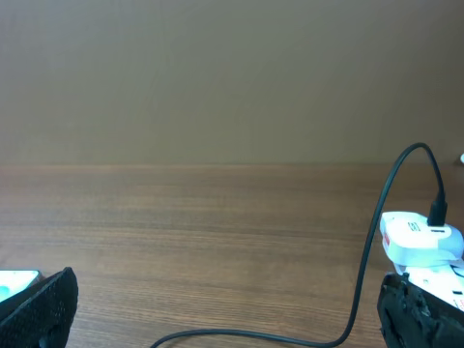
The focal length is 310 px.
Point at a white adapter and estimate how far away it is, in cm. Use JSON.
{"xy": [421, 246], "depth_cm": 30.0}
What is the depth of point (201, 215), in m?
0.475
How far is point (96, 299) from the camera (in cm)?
33.8
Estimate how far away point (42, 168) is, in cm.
69.7
